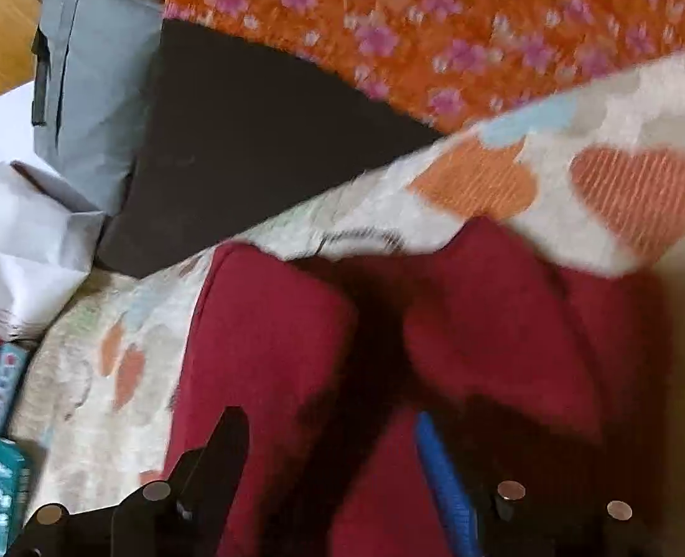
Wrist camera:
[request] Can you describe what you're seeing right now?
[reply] I see a dark red piece of cloth on a pale printed fabric, with a black flat item, a grey-blue bag, crumpled white material and an orange floral cloth around it, and dark gripper parts along the bottom edge.
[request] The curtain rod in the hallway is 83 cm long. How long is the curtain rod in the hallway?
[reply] 83 cm
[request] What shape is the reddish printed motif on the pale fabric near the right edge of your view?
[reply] It is heart-shaped.
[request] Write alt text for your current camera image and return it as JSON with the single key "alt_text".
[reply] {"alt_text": "Dark red cloth lying on a pale patterned fabric, with a dark flat item, a grey-blue bag and an orange floral cloth behind it."}
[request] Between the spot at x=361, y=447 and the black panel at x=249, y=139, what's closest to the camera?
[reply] the spot at x=361, y=447
